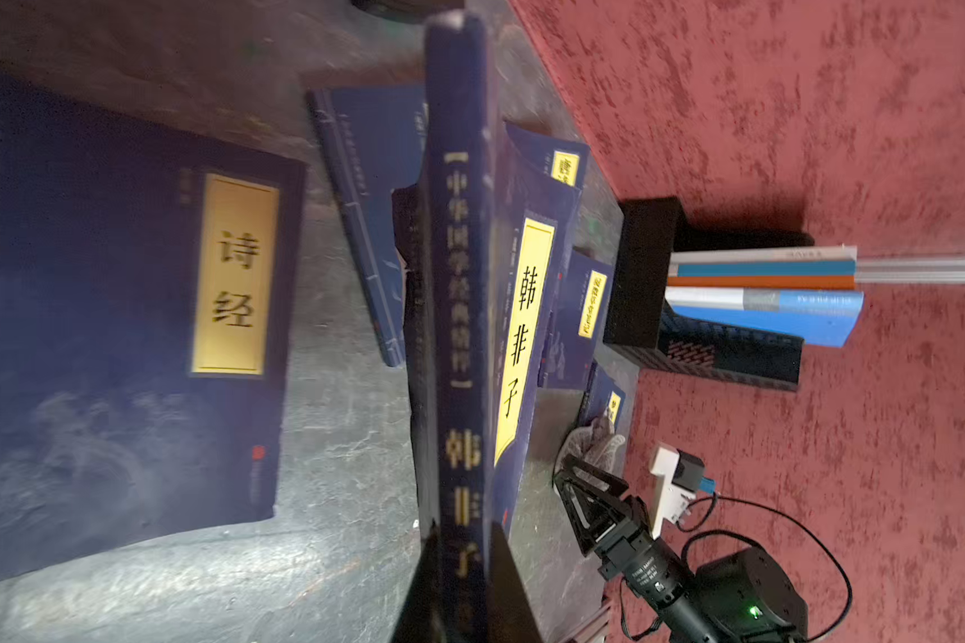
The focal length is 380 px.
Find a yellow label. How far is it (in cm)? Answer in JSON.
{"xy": [241, 203], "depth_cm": 18.7}
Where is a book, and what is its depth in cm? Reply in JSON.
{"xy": [114, 241], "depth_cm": 16.6}
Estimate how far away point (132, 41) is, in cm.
17.8
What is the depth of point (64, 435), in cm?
16.5
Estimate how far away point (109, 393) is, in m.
0.171
